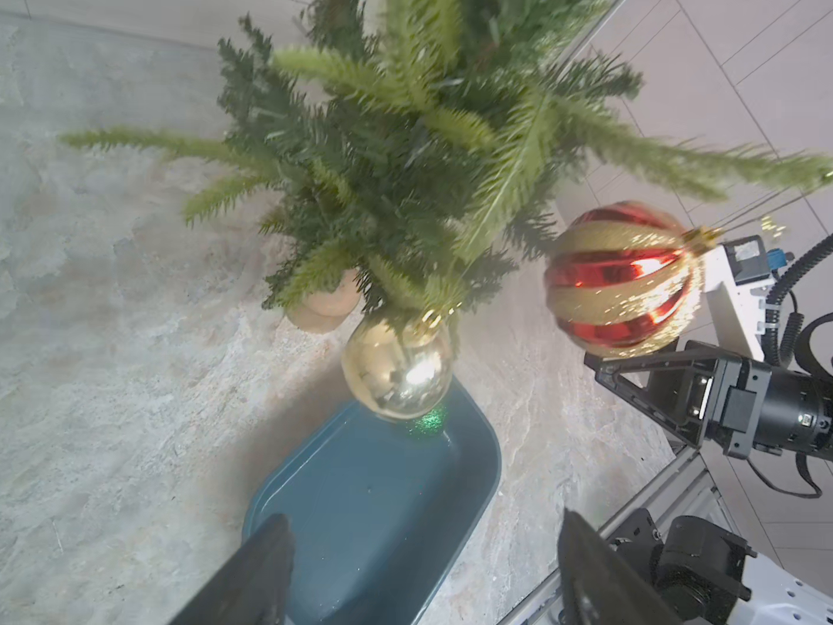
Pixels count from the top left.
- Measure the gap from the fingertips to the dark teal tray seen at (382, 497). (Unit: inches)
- roughly 13.3 inches
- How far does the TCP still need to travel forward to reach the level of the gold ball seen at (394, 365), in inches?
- roughly 3.6 inches
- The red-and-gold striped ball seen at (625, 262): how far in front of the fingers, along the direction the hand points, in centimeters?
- roughly 10.0 centimeters
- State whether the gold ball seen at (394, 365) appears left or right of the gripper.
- left
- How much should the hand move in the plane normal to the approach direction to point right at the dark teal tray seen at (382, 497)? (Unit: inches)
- 1.8 inches to the left; 10.3 inches down
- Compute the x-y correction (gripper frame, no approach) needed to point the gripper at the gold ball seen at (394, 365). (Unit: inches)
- 0.6 inches to the left; 0.9 inches down
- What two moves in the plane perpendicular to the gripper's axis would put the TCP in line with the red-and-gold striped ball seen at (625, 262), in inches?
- 3.4 inches to the right; 0.9 inches up
